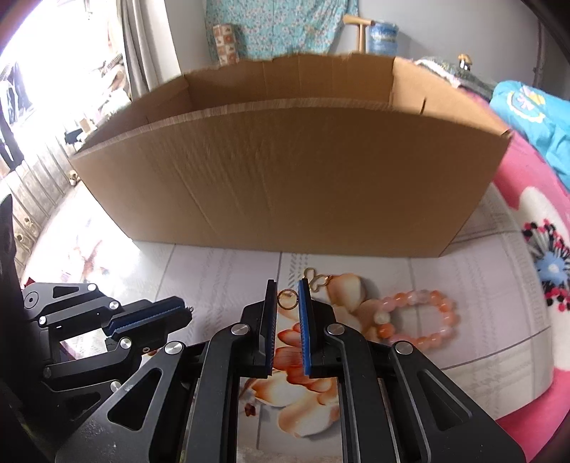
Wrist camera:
- Give me the range from the camera to the point at column 385, row 251. Roughly is fine.
- approx. 17 centimetres
- Say whether the box at column 285, row 171 sits closer to the lens than the point at column 309, row 97 does.
- yes
- Seen from the camera, which is farther off, the point at column 229, row 312 or the point at column 300, row 209?
- the point at column 229, row 312
